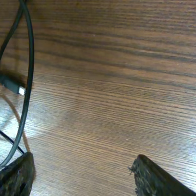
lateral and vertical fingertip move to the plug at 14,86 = Left 7.2 cm; up 0.8 cm.
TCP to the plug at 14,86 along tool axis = 9.3 cm.
